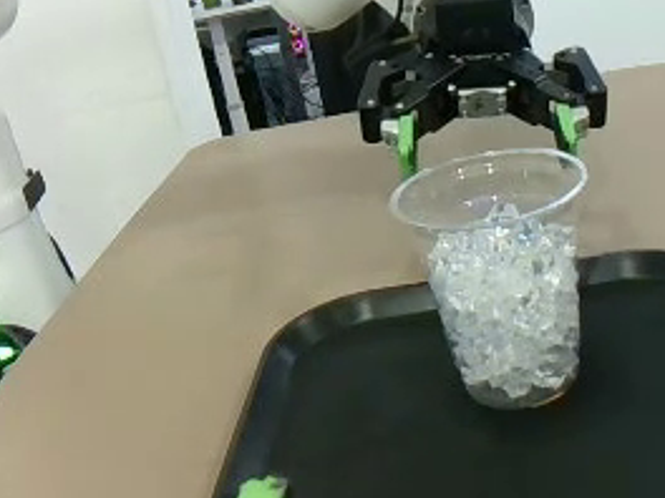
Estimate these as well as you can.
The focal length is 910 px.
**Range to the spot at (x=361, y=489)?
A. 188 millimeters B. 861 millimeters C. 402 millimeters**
C. 402 millimeters

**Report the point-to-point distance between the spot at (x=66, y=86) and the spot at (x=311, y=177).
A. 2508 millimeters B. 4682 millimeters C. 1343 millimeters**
C. 1343 millimeters

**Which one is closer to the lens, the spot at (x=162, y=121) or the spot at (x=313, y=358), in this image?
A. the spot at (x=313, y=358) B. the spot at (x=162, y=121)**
A. the spot at (x=313, y=358)

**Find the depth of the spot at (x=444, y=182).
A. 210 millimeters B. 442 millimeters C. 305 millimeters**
B. 442 millimeters

